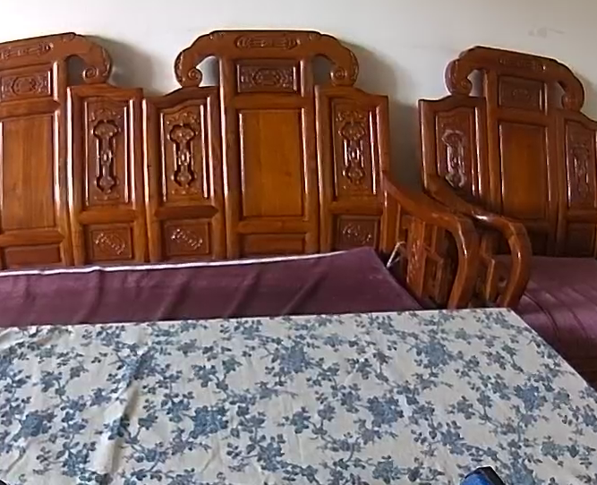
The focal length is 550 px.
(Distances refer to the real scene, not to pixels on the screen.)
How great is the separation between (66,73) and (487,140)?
127.0 cm

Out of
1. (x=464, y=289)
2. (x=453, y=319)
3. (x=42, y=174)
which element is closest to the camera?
(x=453, y=319)

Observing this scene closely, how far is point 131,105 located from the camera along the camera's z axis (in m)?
1.49

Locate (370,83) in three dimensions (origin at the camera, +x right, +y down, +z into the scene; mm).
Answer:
(226, -486, 1626)

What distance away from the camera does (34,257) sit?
1470 millimetres

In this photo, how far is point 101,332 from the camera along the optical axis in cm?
86.8

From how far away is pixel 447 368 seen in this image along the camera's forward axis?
807mm

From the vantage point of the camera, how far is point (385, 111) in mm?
1589

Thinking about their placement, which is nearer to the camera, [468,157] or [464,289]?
[464,289]

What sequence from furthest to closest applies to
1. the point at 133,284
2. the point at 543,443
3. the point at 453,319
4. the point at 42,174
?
the point at 42,174 → the point at 133,284 → the point at 453,319 → the point at 543,443

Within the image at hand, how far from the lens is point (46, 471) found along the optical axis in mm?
544

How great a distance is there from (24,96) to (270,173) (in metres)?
0.76

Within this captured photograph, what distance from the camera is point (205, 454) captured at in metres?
0.60

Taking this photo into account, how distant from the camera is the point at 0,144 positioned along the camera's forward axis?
4.703 ft

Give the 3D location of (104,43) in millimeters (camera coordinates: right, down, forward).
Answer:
(-549, -602, 1476)

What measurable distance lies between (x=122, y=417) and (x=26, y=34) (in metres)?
1.29

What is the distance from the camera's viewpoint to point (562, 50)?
1.66 metres

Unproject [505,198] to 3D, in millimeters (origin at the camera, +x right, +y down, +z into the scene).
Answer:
(656, -154, 1663)

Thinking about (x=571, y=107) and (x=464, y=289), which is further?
(x=571, y=107)

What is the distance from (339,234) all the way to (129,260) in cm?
60.9

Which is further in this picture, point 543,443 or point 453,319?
point 453,319

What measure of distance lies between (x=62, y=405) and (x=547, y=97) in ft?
5.48

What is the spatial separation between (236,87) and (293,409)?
3.524 ft
